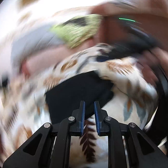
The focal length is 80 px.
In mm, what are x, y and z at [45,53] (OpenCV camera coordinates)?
(-355, -276, 635)

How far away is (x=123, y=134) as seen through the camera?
0.196ft

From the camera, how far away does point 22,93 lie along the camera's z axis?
419 millimetres

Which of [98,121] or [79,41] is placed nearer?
[98,121]

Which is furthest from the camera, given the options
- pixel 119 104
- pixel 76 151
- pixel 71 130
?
pixel 119 104

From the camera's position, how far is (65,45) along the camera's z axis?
670 millimetres

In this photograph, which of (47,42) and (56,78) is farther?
(47,42)

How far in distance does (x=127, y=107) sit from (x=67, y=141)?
21.3 centimetres

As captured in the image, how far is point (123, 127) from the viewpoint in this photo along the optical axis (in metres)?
0.064

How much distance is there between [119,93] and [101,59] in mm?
128

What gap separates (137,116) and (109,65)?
272 millimetres

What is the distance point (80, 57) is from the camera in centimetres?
60.4

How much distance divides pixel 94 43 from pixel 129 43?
2.476ft

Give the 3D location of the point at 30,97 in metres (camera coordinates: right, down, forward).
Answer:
(-0.288, 0.072, 0.355)

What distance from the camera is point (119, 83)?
0.937 ft

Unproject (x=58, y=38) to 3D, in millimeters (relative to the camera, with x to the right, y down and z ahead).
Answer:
(-236, -414, 618)

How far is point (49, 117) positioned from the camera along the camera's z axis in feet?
0.789

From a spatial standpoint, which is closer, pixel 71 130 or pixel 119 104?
pixel 71 130

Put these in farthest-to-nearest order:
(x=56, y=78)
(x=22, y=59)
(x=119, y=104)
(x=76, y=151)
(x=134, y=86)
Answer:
(x=22, y=59), (x=56, y=78), (x=134, y=86), (x=119, y=104), (x=76, y=151)

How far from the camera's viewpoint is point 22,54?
0.531 meters

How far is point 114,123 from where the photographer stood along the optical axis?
0.067 metres

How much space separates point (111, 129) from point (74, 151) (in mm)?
165

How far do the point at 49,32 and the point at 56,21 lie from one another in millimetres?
229
